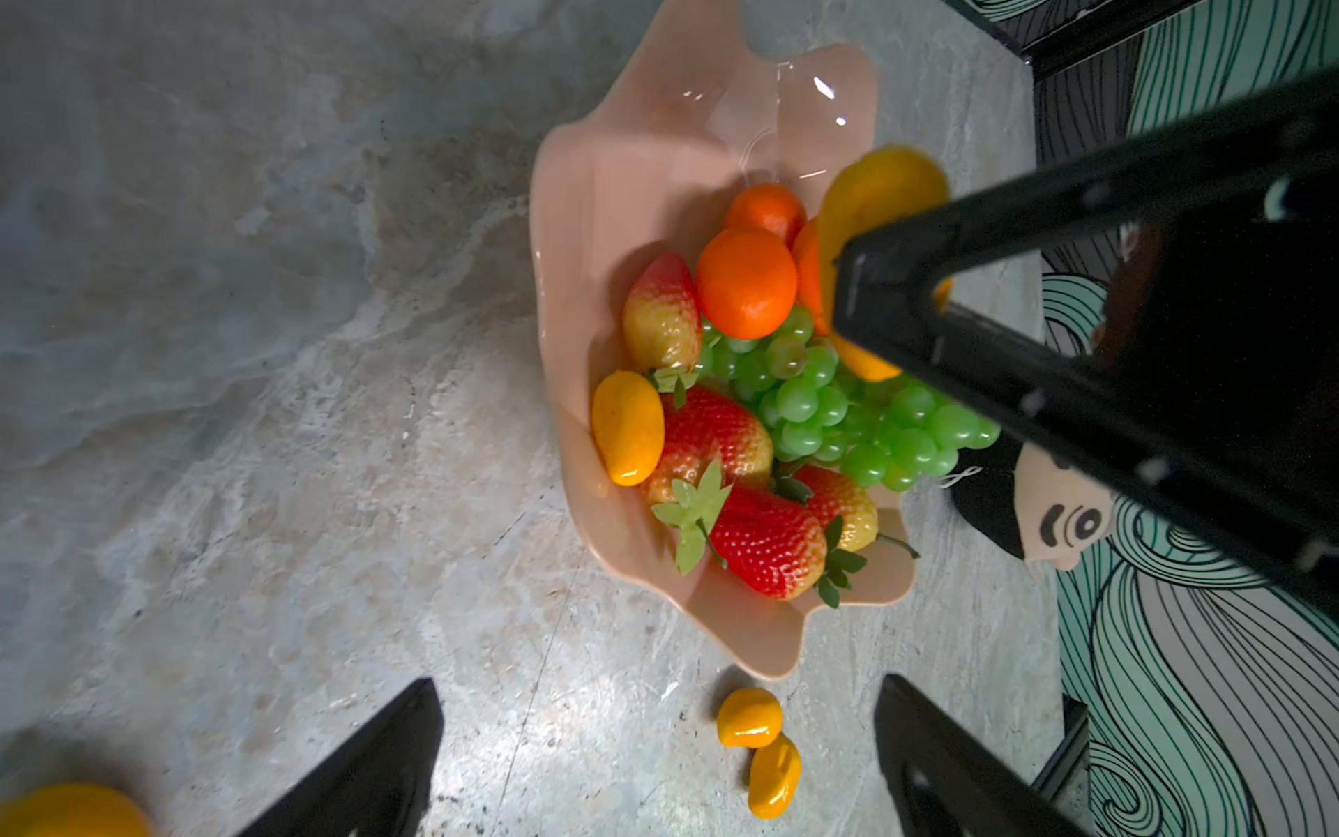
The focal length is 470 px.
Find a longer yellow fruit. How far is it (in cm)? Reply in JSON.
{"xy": [625, 405], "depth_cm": 16.4}
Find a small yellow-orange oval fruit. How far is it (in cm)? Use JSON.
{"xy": [750, 710], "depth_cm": 24.3}
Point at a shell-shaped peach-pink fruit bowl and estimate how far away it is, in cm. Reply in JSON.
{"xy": [708, 120], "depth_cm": 20.1}
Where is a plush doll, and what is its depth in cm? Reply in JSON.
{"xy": [1029, 501], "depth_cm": 33.7}
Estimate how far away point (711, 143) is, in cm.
21.0
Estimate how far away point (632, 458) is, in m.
0.16
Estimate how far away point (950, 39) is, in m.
0.40
